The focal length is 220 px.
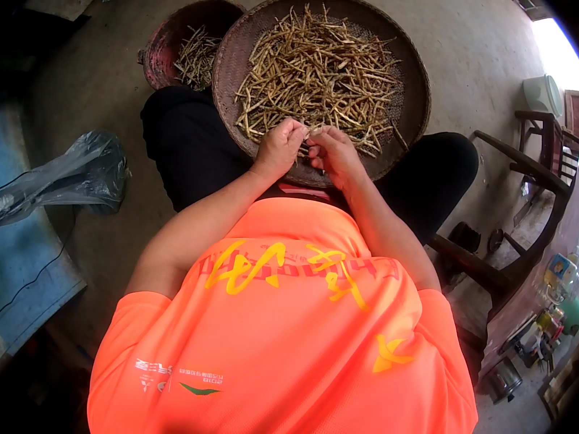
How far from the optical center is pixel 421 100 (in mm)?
397

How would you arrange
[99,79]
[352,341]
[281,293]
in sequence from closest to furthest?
[352,341] < [281,293] < [99,79]

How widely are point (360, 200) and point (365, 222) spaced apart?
0.04 m

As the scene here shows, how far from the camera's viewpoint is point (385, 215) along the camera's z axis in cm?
33.6

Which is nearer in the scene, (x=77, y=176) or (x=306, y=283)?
(x=306, y=283)

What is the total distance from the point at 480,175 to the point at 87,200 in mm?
1752

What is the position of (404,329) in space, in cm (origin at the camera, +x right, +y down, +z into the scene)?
(12.1, 11.6, 18.7)

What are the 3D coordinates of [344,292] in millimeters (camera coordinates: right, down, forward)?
(54, 73, 203)

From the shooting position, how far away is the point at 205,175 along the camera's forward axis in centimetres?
37.2

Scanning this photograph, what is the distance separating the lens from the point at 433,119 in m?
0.70

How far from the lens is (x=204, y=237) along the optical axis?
1.004ft

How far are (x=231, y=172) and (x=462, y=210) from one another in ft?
3.32

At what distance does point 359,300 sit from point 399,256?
0.16 meters

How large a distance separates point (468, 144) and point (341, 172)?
0.27 m

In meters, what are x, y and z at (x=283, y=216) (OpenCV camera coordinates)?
(-0.009, -0.001, 0.340)

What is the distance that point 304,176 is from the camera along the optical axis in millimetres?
464

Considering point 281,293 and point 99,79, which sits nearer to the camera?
point 281,293

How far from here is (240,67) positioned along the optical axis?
41.1cm

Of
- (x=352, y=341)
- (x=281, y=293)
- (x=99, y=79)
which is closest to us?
(x=352, y=341)

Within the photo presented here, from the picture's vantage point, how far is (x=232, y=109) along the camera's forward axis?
42.7cm

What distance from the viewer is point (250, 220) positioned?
0.34 metres

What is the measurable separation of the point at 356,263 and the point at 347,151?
19.9cm

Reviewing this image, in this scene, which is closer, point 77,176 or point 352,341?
point 352,341
